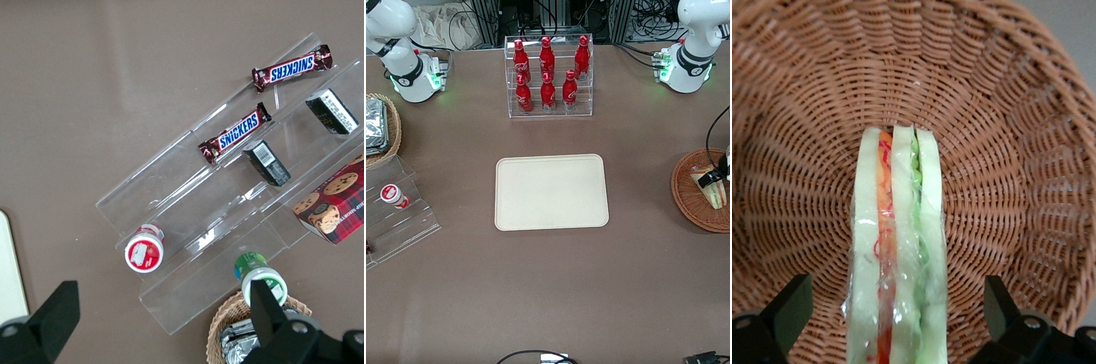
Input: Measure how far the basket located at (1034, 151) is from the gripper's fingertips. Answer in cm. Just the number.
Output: 12.4
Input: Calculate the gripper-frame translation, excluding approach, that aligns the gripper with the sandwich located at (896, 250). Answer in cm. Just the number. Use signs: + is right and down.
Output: -0.1, -2.2
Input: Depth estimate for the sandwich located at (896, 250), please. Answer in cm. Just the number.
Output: 14.8
